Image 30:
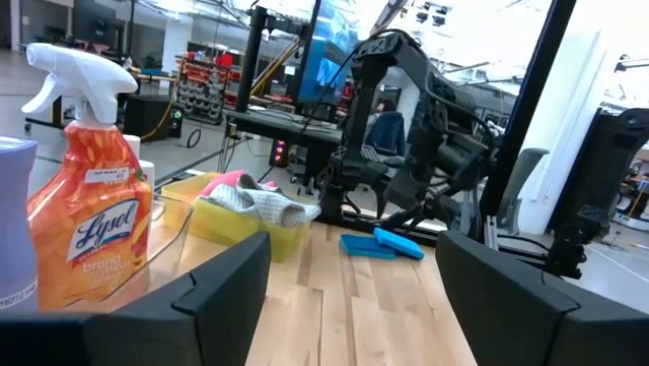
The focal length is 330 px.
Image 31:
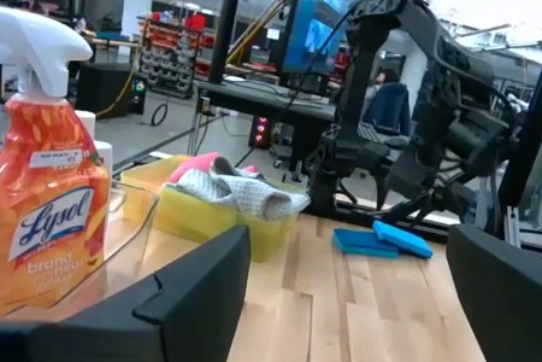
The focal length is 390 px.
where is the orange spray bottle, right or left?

Left.

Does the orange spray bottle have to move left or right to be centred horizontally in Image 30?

Right.

